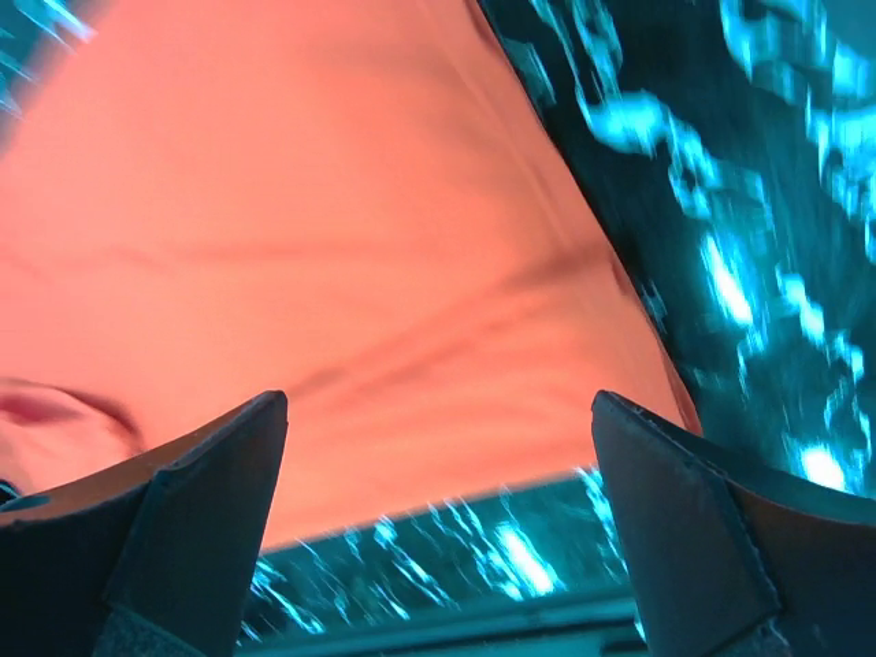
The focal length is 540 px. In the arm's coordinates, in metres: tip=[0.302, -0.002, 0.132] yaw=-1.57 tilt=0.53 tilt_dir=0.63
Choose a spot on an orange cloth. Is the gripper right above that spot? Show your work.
Orange cloth: pixel (315, 199)
Going straight down, the gripper lands at: (524, 268)
Gap right in the image: about -0.109 m
Gap up in the image: about 0.027 m
Image right, in the arm's axes = (cos(yaw), sin(yaw)) = (cos(-1.57), sin(-1.57)) = (0.001, -1.000)
Image up, in the arm's axes = (-sin(yaw), cos(yaw)) = (1.000, 0.001)
Move = gap right * image right + gap up * image up = -0.109 * (0.001, -1.000) + 0.027 * (1.000, 0.001) = (0.027, 0.109) m
Target = tip + move = (0.302, -0.002) + (0.027, 0.109) = (0.329, 0.107) m
Length of the move = sqrt(0.027^2 + 0.109^2) = 0.112 m
Lined up (within 0.02 m)? 0.112 >= 0.02, so no
